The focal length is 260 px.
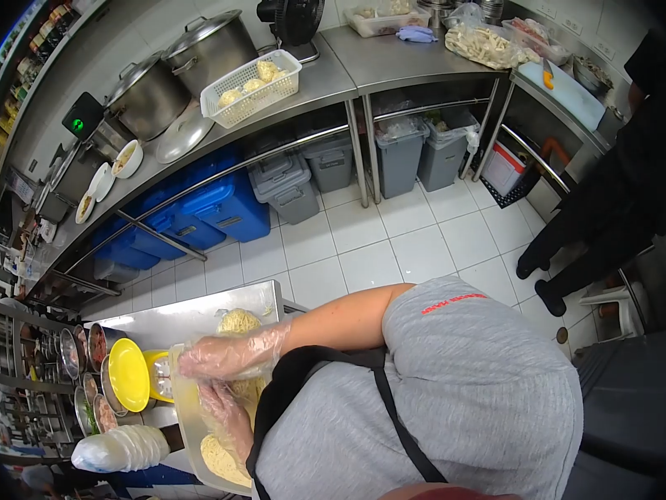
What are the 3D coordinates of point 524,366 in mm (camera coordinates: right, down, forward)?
(104, 63, 100)

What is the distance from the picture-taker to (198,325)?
1.790ft

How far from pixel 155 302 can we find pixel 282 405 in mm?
1926

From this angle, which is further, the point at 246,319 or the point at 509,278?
the point at 509,278

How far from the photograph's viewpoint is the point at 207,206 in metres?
1.079

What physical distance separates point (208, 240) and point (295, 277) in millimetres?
642

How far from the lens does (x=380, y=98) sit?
3.547 ft

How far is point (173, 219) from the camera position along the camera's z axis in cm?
120.0

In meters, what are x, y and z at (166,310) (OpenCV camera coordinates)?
(-0.460, 0.164, 0.586)

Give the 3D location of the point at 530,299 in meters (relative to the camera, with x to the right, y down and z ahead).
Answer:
(1.107, 0.271, 1.102)

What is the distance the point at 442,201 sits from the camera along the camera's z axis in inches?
55.87

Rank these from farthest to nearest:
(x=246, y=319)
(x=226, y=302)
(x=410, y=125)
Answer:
(x=410, y=125) → (x=226, y=302) → (x=246, y=319)

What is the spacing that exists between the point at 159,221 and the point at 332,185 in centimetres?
101.6

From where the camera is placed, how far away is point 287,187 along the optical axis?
1137 mm

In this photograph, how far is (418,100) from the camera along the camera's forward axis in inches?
40.45

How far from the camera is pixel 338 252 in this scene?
1.450 m

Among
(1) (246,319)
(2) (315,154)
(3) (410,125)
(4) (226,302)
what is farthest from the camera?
(2) (315,154)

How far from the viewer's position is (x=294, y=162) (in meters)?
1.157

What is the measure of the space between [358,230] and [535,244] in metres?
1.025

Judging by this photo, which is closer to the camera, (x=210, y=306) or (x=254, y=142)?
(x=210, y=306)

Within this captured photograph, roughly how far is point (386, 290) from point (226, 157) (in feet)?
3.576

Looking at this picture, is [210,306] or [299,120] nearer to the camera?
[210,306]

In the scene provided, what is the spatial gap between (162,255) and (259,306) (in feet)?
5.179
